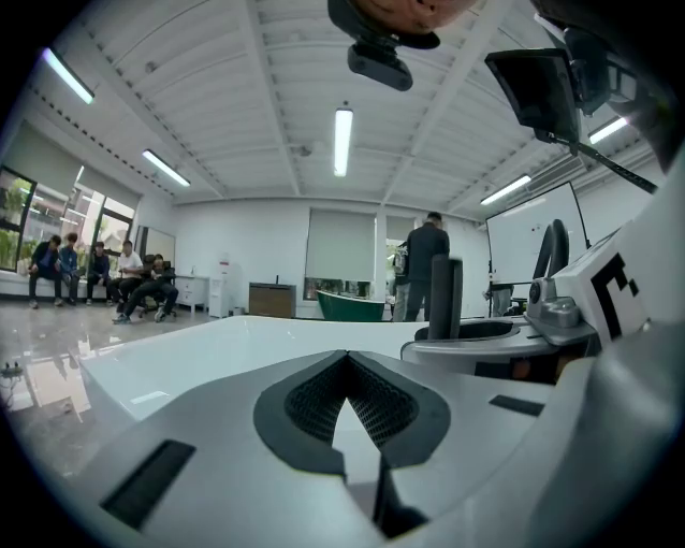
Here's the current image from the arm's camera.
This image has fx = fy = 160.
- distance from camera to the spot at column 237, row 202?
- around 10.5ft
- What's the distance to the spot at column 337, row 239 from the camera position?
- around 11.5ft
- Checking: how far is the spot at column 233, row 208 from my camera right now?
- around 10.5ft
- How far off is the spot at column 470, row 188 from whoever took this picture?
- around 8.3ft
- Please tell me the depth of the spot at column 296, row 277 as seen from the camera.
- around 10.7ft
